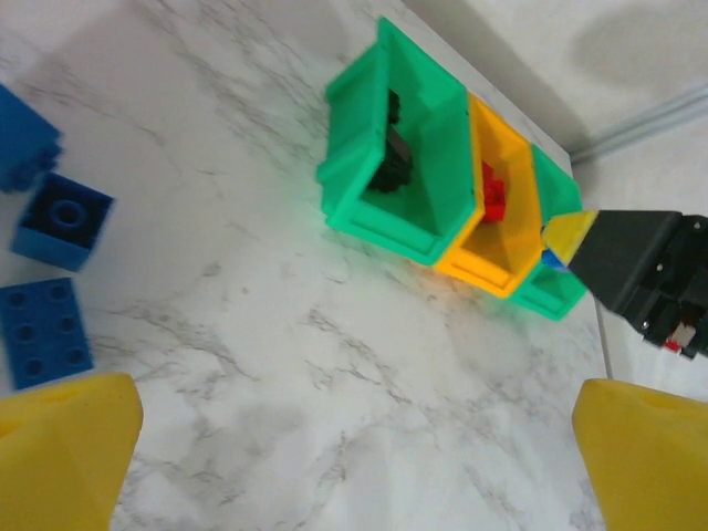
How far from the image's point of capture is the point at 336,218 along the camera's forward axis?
0.328 meters

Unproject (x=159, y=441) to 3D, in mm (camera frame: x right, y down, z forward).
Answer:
(-107, 99, 238)

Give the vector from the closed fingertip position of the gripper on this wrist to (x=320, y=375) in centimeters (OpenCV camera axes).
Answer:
(-2.5, 5.3, 22.4)

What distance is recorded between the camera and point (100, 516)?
81 millimetres

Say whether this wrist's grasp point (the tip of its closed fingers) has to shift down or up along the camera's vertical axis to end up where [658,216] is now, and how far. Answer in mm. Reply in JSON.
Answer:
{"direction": "up", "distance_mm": 53}

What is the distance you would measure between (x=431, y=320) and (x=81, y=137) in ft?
1.042

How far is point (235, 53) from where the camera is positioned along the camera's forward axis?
1.144 ft

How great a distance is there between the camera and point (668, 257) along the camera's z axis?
0.216 m

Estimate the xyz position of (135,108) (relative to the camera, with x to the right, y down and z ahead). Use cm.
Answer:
(-14.2, -10.1, 28.1)

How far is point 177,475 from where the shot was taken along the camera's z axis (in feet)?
0.787

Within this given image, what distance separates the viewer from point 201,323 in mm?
273

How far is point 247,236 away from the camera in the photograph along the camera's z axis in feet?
1.020

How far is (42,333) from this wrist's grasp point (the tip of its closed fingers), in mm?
178

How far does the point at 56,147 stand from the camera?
220mm

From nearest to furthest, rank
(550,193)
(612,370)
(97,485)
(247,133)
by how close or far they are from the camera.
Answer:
(97,485) → (247,133) → (550,193) → (612,370)

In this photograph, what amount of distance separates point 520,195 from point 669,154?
44.8cm

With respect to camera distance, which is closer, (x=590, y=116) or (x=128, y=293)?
(x=128, y=293)

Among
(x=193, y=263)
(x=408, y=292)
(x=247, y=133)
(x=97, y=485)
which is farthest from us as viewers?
(x=408, y=292)

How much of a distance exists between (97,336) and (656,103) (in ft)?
2.899

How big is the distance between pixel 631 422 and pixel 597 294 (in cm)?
16.8

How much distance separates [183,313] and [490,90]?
0.593 meters

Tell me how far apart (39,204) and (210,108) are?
0.504 feet

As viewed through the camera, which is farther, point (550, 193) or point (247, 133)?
point (550, 193)

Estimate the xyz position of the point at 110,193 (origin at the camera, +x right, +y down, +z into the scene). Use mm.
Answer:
(-145, -42, 257)

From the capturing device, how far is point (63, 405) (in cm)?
7.5

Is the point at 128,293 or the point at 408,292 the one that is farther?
the point at 408,292

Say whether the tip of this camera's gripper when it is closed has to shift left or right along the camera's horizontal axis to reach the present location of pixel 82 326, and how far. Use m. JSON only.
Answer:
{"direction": "left", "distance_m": 0.135}
